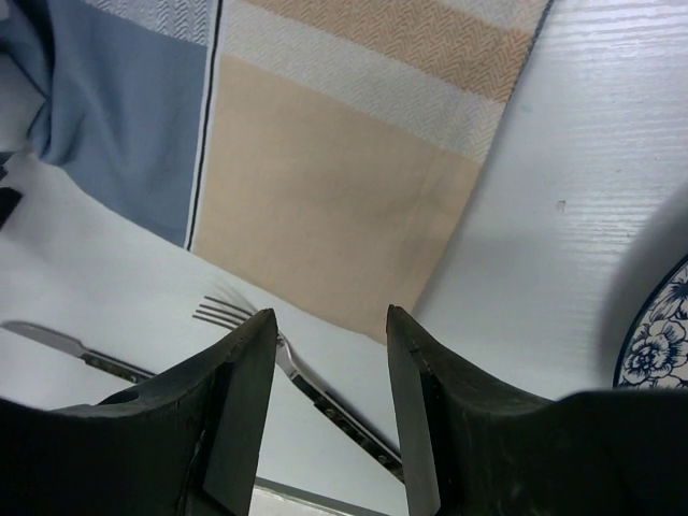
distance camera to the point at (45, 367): 42 centimeters.
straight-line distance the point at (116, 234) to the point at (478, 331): 25 centimeters.
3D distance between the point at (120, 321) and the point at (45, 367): 15 centimeters.
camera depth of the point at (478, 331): 22 centimeters.
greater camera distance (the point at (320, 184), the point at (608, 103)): The point at (320, 184).
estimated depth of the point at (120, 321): 35 centimeters.
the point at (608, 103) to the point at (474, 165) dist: 5 centimeters.
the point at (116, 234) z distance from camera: 30 centimeters.
